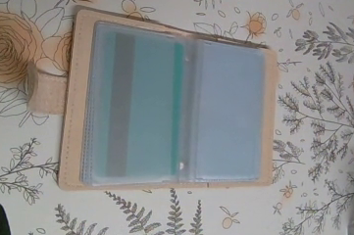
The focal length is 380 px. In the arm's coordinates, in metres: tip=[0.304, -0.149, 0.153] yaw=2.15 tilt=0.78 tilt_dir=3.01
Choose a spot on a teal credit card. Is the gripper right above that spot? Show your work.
Teal credit card: pixel (145, 115)
Spot straight below the gripper: (48, 167)
Gap right in the picture ≈ 0.056 m
Gap up in the picture ≈ 0.029 m
Picture right, in the arm's axes = (cos(yaw), sin(yaw)) = (cos(2.15), sin(2.15)) = (-0.547, 0.837)
Picture up, in the arm's axes = (-sin(yaw), cos(yaw)) = (-0.837, -0.547)
Move = gap right × picture right + gap up × picture up = 0.056 × (-0.547, 0.837) + 0.029 × (-0.837, -0.547) = (-0.055, 0.031) m
Target = tip + move = (0.304, -0.149) + (-0.055, 0.031) = (0.249, -0.118) m
Distance to move = √((-0.055)² + 0.031²) = 0.063 m
Lined up (within 0.02 m)? 0.063 ≥ 0.02, so no
